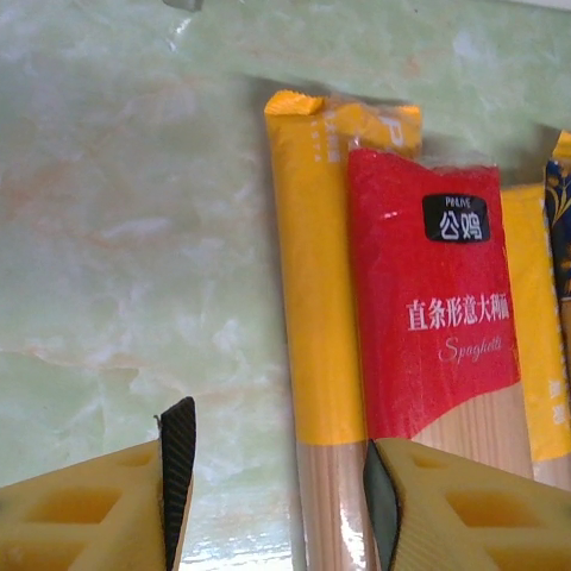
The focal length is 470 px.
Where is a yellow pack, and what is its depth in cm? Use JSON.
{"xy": [313, 131], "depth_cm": 20.4}
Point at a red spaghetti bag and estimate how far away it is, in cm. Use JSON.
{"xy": [432, 276], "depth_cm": 18.7}
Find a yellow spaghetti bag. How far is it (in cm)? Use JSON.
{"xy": [527, 234], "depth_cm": 23.6}
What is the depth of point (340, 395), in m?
0.195
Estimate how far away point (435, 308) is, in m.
0.186
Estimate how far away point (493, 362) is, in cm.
19.8
